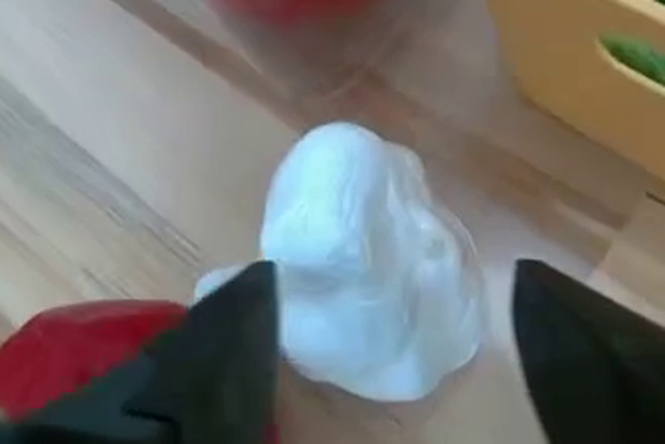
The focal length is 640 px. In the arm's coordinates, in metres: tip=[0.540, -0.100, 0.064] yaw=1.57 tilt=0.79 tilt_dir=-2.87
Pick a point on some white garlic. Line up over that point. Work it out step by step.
White garlic: at (361, 250)
Where the gripper would land: (420, 316)
Gap right in the picture ≈ -0.008 m
Gap up in the picture ≈ 0.009 m
Picture right, in the arm's axes = (cos(yaw), sin(yaw)) = (cos(1.57), sin(1.57)) = (0.001, 1.000)
Picture up, in the arm's axes = (-sin(yaw), cos(yaw)) = (-1.000, 0.001)
Move = gap right * picture right + gap up * picture up = -0.008 * (0.001, 1.000) + 0.009 * (-1.000, 0.001) = (-0.009, -0.008) m
Goal = tip + move = (0.540, -0.100) + (-0.009, -0.008) = (0.531, -0.108) m
Distance to move = sqrt((-0.009)^2 + (-0.008)^2) = 0.012 m
Lined up before moving (within 0.02 m)? 0.012 < 0.02, so yes
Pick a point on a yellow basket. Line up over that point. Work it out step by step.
Yellow basket: at (628, 80)
Where the gripper would land: (420, 316)
Gap right in the picture ≈ 0.042 m
Gap up in the picture ≈ 0.037 m
Picture right, in the arm's axes = (cos(yaw), sin(yaw)) = (cos(1.57), sin(1.57)) = (0.001, 1.000)
Picture up, in the arm's axes = (-sin(yaw), cos(yaw)) = (-1.000, 0.001)
Move = gap right * picture right + gap up * picture up = 0.042 * (0.001, 1.000) + 0.037 * (-1.000, 0.001) = (-0.037, 0.042) m
Goal = tip + move = (0.540, -0.100) + (-0.037, 0.042) = (0.503, -0.058) m
Distance to move = sqrt((-0.037)^2 + 0.042^2) = 0.056 m
Lined up before moving (within 0.02 m)? 0.056 >= 0.02, so no
